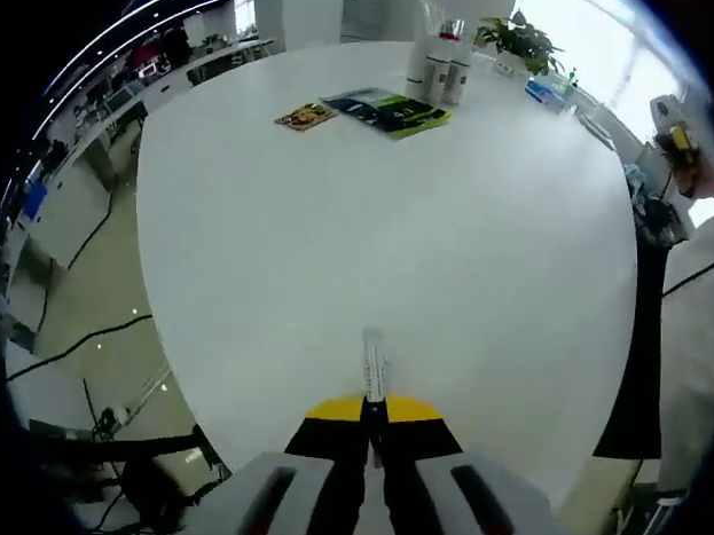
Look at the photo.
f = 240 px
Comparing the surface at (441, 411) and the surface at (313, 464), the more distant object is the surface at (441, 411).
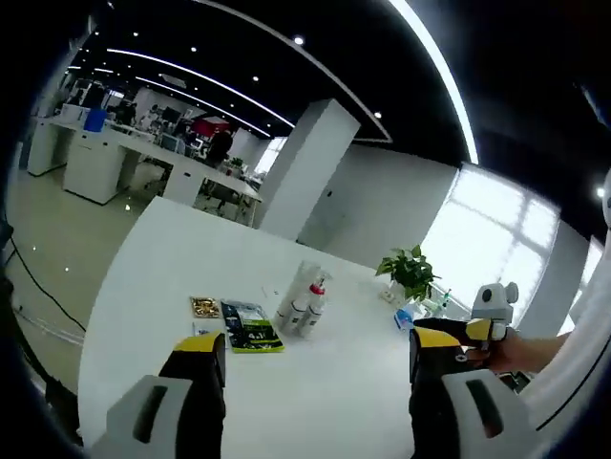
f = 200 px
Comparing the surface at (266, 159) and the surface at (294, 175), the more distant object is the surface at (266, 159).
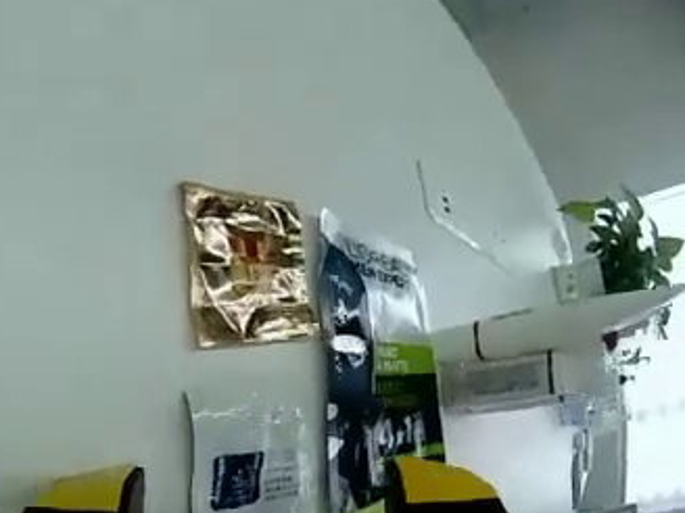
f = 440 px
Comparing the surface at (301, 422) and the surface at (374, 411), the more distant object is the surface at (374, 411).
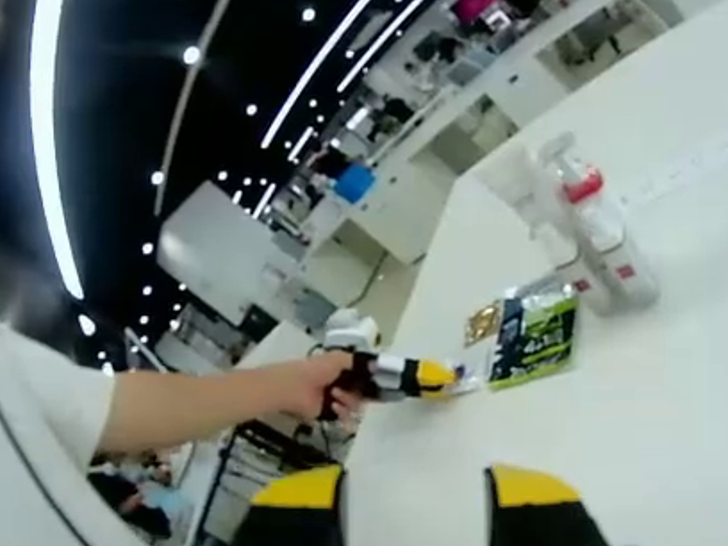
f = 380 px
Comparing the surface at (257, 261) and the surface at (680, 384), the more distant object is the surface at (257, 261).
